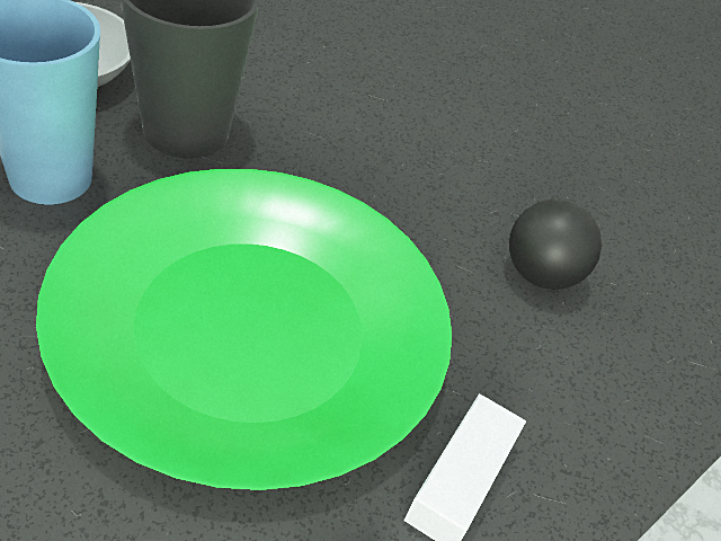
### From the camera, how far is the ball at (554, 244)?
48.8 cm

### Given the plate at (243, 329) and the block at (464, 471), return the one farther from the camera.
the plate

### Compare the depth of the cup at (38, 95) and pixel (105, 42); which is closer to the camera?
the cup at (38, 95)

